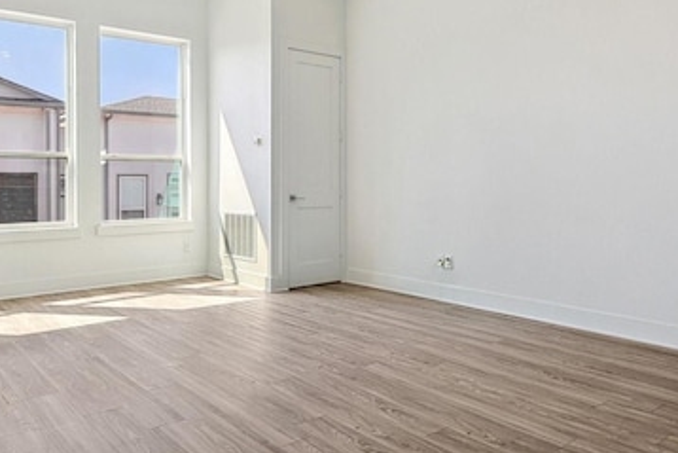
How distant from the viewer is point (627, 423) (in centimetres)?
266

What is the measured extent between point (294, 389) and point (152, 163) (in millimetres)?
3801

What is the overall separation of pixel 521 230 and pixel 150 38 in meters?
4.28

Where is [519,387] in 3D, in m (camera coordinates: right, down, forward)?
(0.94, 0.84, 3.08)

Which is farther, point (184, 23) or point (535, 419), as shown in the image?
point (184, 23)

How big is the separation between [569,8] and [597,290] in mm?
2083

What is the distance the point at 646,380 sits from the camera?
322cm

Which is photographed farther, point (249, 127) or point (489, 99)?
point (249, 127)

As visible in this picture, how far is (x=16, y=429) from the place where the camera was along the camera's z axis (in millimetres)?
2454

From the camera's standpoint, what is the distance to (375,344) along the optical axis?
12.5 feet

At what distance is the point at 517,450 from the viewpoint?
2.39 meters

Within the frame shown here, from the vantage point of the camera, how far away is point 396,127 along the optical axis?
5451 millimetres

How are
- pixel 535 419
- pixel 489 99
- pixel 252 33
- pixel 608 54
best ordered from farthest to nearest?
pixel 252 33 → pixel 489 99 → pixel 608 54 → pixel 535 419

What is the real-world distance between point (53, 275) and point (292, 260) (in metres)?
2.33

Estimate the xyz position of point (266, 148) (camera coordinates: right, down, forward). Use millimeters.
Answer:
(-741, -786, 5457)

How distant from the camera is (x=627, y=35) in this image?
3869mm

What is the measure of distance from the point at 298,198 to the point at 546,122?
7.98 feet

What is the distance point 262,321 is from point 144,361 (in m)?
1.15

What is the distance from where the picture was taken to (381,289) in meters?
5.67

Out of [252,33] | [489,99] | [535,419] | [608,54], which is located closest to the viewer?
[535,419]

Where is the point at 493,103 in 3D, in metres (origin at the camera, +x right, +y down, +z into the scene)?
(1.28, -1.04, 4.67)

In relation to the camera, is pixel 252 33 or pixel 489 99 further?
pixel 252 33

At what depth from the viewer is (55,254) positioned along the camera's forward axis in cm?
528
